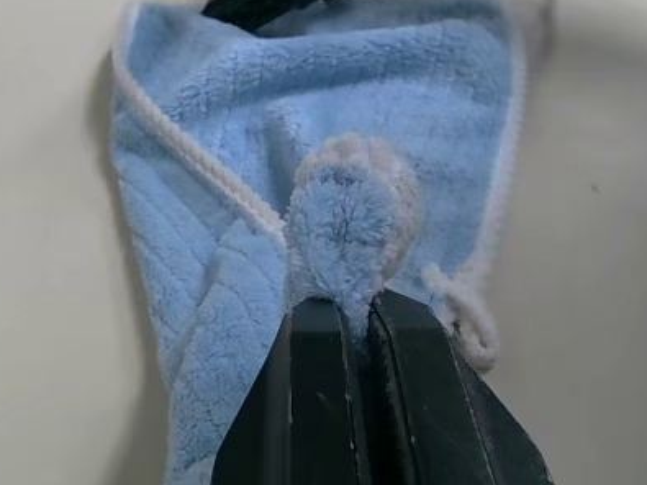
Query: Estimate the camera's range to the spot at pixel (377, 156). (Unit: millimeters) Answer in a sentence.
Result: The spot at pixel (377, 156) sits about 94mm away.
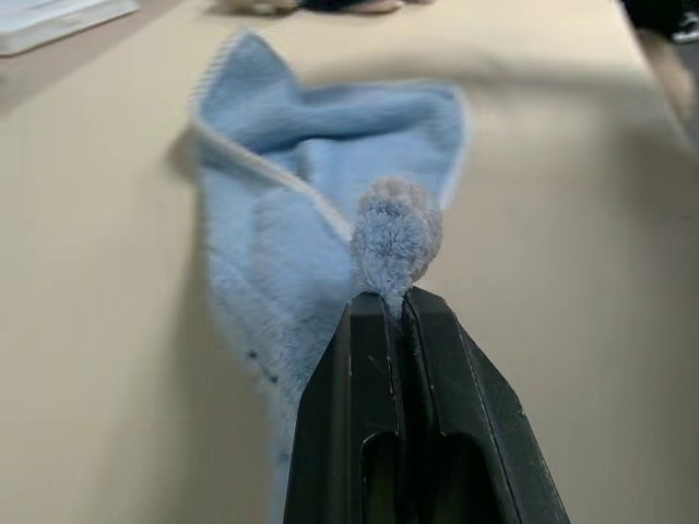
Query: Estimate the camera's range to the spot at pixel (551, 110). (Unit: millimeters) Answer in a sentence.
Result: The spot at pixel (551, 110) sits about 334mm away.
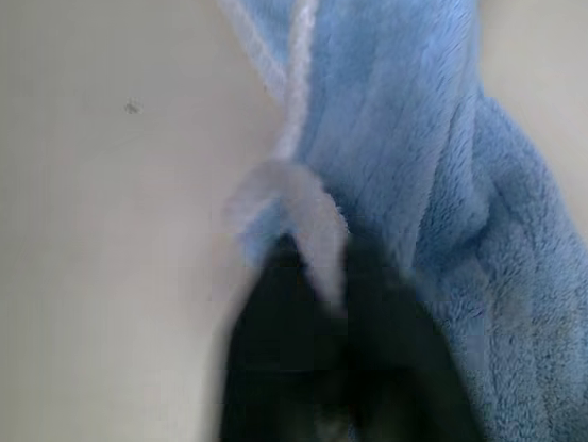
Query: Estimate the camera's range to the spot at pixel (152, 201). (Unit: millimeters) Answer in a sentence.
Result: The spot at pixel (152, 201) sits about 122mm away.
